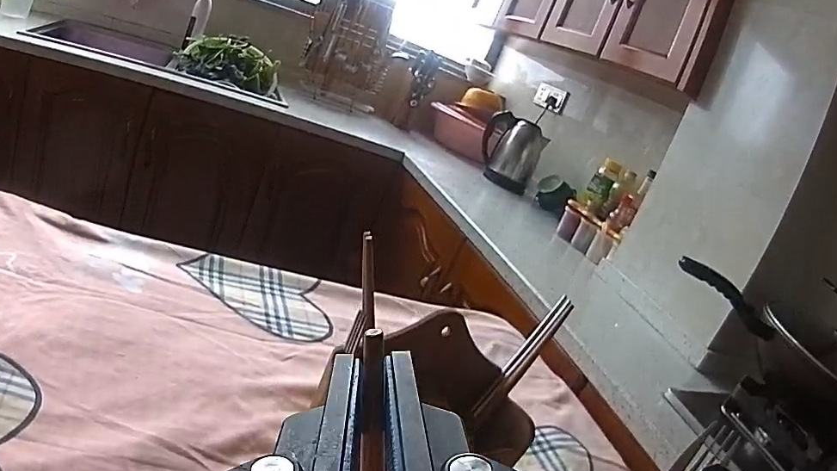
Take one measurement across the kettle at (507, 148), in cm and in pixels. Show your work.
True size ≈ 20.0 cm
Opposite edges: (482, 136), (537, 164)
Apparent size = √((537 − 482)² + (164 − 136)²) = 62 px
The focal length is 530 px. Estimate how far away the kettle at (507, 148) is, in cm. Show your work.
Depth = focal length × true size / apparent size = 530 × 20.0 / 62 = 171.0 cm
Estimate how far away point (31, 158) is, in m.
1.25
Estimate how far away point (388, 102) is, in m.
1.86
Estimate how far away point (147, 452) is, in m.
0.36
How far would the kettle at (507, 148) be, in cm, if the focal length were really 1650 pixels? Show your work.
Depth = focal length × true size / apparent size = 1650 × 20.0 / 62 = 532.3 cm
